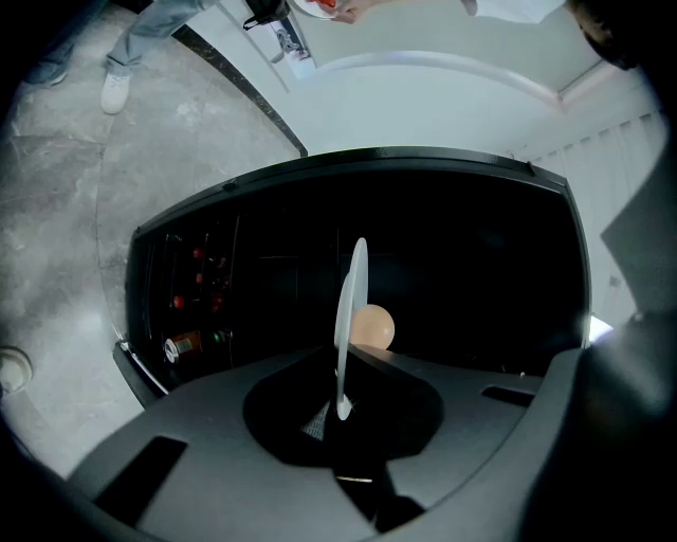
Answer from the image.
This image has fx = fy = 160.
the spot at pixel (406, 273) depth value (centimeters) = 40.0
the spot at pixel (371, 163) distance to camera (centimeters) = 14.2
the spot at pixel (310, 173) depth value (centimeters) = 15.4
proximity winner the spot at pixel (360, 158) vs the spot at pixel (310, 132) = spot at pixel (360, 158)
